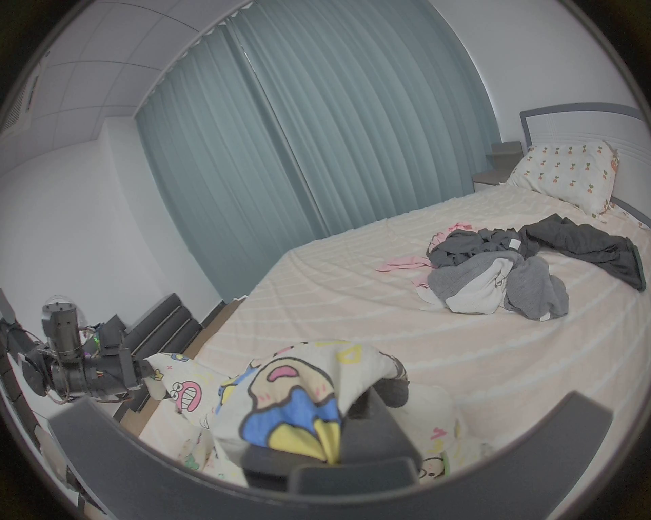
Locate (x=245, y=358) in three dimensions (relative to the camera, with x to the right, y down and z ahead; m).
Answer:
(-0.244, 0.301, 0.470)

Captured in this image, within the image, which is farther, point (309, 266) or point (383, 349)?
point (309, 266)

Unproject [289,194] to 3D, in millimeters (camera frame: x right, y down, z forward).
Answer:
(-297, -542, 1381)

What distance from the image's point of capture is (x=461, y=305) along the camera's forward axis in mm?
302

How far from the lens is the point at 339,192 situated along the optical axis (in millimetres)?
1316

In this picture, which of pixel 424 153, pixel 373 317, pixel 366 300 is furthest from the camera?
pixel 424 153

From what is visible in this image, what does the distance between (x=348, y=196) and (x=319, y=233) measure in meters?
0.39

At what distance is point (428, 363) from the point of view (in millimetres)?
262

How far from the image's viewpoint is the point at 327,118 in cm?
107.4

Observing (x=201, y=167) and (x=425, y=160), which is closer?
(x=425, y=160)

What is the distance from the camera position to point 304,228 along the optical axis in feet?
4.91

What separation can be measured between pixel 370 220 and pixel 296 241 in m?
0.67

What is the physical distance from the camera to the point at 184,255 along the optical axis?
173.7 cm

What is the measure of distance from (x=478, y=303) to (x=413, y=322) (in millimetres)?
144

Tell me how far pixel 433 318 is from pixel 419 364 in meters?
0.11

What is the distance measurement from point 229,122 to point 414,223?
64.89 inches

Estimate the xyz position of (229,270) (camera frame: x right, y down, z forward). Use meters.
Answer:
(-1.100, 0.120, 1.866)

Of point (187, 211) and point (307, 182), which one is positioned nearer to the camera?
point (307, 182)

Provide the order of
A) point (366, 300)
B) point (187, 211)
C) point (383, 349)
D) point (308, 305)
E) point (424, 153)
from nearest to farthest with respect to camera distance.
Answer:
point (383, 349) → point (366, 300) → point (308, 305) → point (424, 153) → point (187, 211)

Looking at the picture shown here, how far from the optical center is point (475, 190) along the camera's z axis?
44.50 inches

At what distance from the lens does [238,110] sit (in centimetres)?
108.9

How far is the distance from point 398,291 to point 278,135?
4.590 feet

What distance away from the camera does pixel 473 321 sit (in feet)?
0.91
